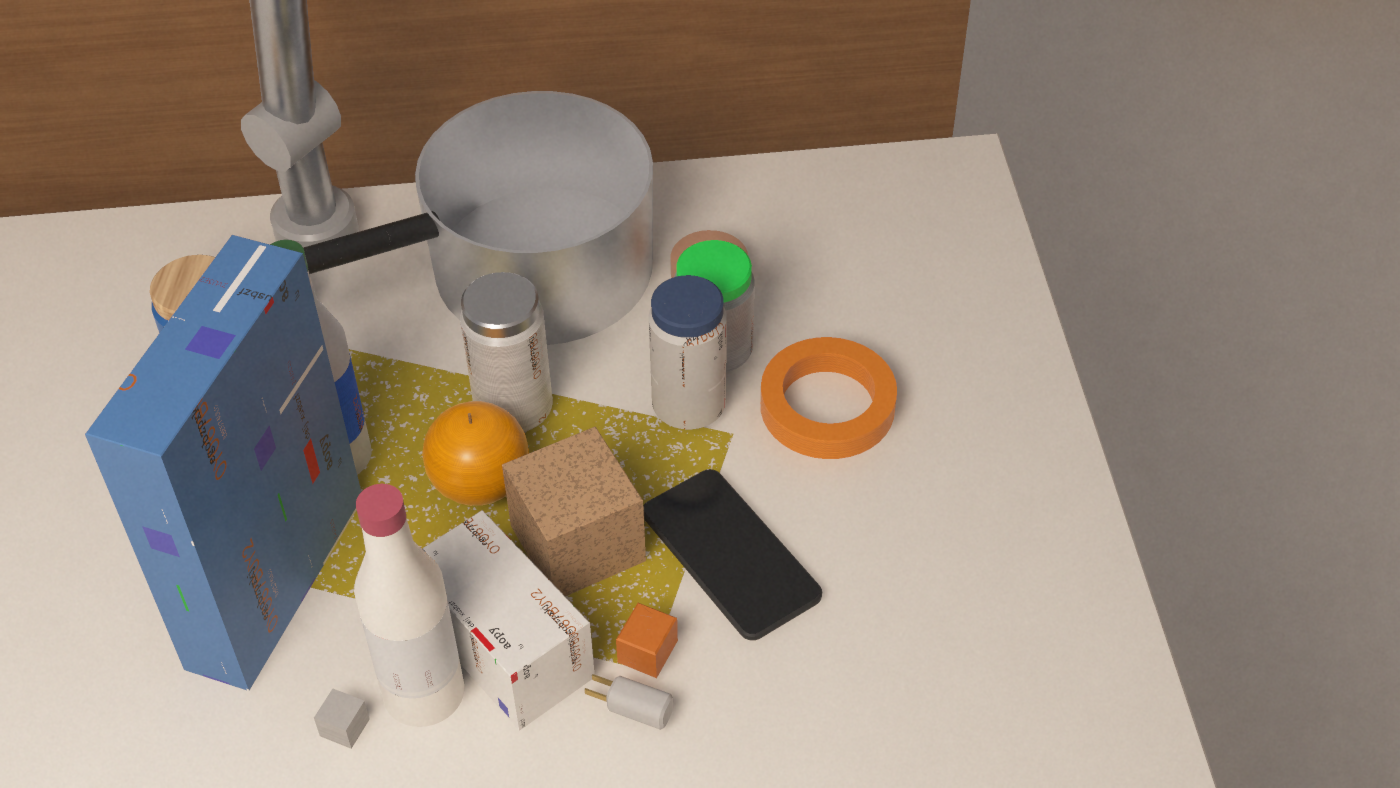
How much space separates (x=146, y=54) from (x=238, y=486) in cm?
69.5

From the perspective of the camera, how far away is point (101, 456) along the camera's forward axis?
1143 millimetres

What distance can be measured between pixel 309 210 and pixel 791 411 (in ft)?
1.525

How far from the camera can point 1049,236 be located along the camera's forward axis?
2917 mm

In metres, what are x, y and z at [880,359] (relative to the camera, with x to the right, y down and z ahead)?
(0.150, -0.029, 1.506)

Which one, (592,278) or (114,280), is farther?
(114,280)

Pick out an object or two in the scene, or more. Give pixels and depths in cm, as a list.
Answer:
- bottle (405, 615): 120.5 cm

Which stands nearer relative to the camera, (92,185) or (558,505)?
(558,505)

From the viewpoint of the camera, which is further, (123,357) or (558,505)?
(123,357)

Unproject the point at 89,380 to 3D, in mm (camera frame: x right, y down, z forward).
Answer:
(-515, -11, 1527)

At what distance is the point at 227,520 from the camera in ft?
4.023

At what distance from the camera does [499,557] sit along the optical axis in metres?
1.316

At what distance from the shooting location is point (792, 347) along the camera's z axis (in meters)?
1.515

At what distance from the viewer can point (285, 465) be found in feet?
4.235

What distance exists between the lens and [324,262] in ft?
4.726

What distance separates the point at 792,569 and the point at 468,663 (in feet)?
0.842

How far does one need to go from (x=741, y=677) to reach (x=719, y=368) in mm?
254

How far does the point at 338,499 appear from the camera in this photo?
1.397m
